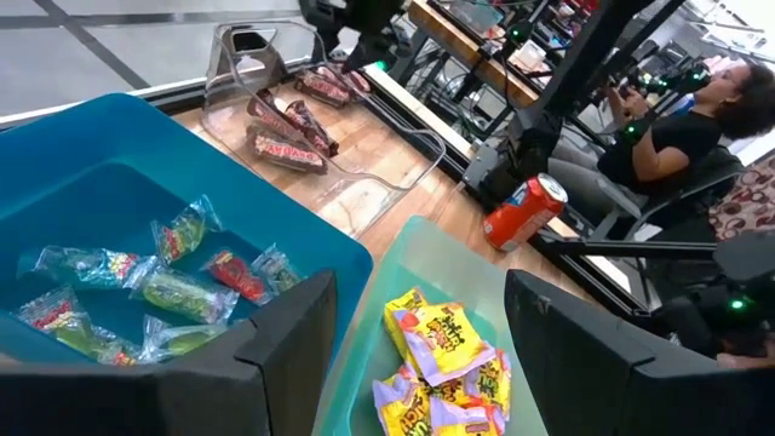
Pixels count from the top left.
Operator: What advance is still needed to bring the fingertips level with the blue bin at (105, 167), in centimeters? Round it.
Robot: 23 cm.
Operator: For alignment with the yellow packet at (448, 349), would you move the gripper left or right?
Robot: Right.
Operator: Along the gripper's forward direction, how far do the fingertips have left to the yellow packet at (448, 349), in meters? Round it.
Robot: 0.21 m.
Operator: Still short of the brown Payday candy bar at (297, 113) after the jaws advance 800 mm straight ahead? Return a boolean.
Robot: False
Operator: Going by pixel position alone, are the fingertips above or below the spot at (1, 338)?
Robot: Above.
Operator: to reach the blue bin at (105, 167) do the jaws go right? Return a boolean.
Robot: False
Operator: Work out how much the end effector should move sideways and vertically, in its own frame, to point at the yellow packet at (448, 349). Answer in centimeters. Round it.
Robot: 5 cm right, then 19 cm down.
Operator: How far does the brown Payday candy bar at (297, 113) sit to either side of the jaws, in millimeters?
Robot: 130 mm left.
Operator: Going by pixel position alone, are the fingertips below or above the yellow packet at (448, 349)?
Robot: Above.
